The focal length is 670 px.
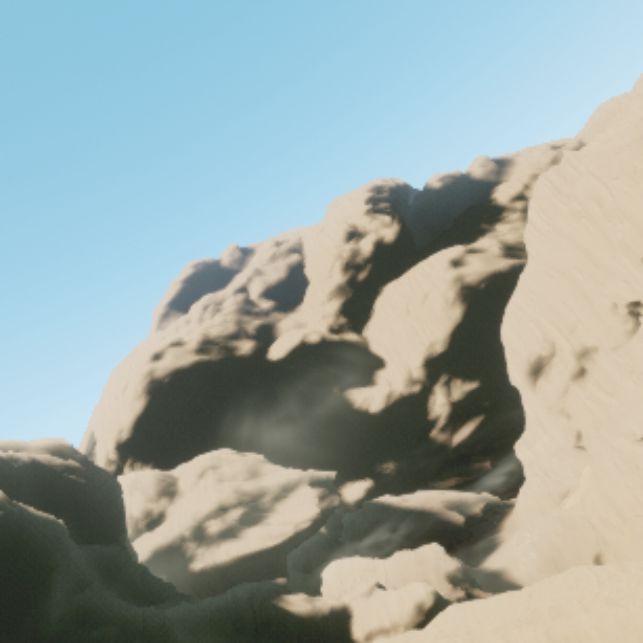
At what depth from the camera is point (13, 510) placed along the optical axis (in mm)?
40500

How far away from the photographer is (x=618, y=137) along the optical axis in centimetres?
7313

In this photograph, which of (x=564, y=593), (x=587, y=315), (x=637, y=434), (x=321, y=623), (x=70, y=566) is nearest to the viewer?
(x=564, y=593)

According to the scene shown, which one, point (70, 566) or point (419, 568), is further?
point (419, 568)

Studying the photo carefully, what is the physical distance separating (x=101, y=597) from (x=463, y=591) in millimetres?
38669

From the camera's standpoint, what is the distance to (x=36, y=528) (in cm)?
4033

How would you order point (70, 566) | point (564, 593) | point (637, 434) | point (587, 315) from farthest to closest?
point (587, 315)
point (637, 434)
point (70, 566)
point (564, 593)

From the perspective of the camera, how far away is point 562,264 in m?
82.4

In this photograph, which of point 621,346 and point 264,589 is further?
point 621,346

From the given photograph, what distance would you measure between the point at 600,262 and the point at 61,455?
6174cm

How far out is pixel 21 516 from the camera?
40297 millimetres

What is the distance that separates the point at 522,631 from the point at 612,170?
57.0 m

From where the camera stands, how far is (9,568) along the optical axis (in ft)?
120

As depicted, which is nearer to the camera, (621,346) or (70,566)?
(70,566)

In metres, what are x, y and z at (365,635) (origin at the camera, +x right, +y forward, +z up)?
(2.56, 49.25, -21.63)

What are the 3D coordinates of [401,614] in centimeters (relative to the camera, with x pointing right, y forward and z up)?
(495, 4871, -1985)

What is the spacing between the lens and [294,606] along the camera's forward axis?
51.3 meters

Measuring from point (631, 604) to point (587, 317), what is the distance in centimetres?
5468

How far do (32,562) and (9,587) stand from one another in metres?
2.35

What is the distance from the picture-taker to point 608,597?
3265 centimetres

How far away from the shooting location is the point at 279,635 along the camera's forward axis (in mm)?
49184

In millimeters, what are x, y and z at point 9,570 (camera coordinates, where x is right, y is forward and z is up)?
(-17628, 36543, -13841)

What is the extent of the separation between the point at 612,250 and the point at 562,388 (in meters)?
17.3
